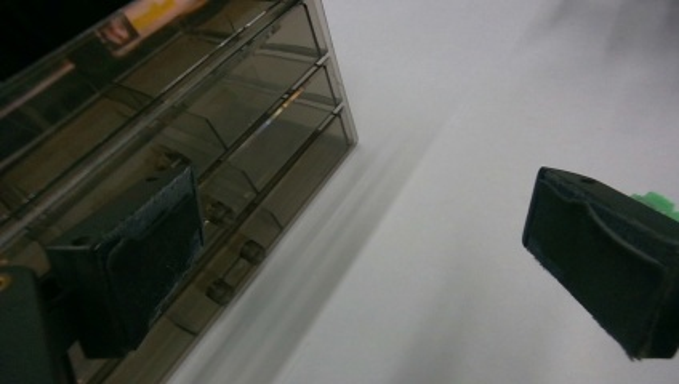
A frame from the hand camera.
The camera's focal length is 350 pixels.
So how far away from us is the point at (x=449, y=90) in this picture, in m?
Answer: About 0.256 metres.
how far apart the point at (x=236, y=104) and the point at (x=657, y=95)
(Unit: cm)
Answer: About 24.5 centimetres.
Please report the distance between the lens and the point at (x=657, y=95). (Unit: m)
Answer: About 0.209 metres.
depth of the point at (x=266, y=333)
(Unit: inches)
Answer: About 6.9 inches.
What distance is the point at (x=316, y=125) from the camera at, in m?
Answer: About 0.201 metres.
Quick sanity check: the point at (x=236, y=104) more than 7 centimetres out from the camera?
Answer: Yep.
